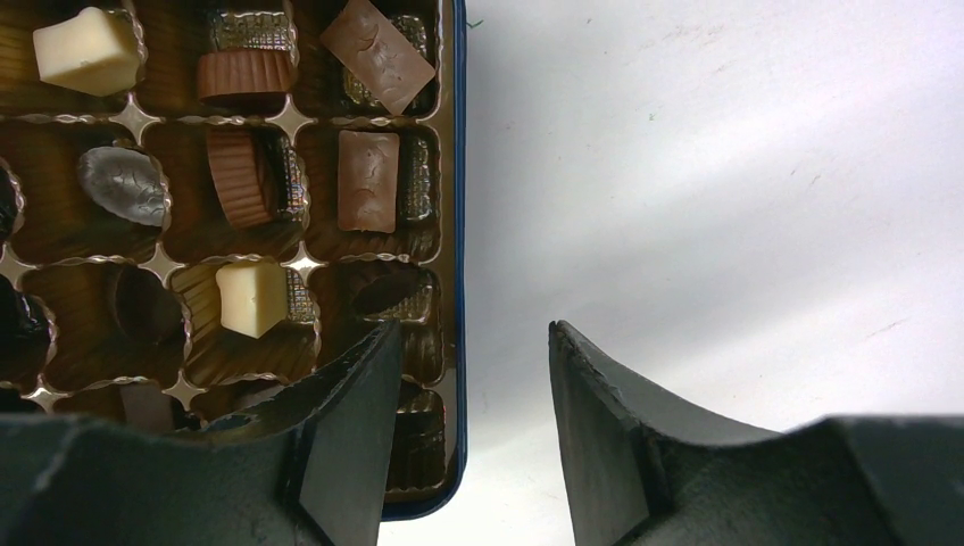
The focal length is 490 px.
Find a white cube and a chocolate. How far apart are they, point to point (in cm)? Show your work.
White cube: at (252, 281), depth ≈ 17.0 cm
Chocolate: at (366, 148), depth ≈ 16.3 cm
Offset in the image plane ≈ 6.1 cm
Depth offset = 17.0 − 16.3 = 0.7 cm
Total distance = √(offset in the image plane² + depth offset²) = √(6.1² + 0.7²) = 6.1 cm
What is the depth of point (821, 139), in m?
0.207
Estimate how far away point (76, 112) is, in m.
0.156
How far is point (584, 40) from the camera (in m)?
0.188
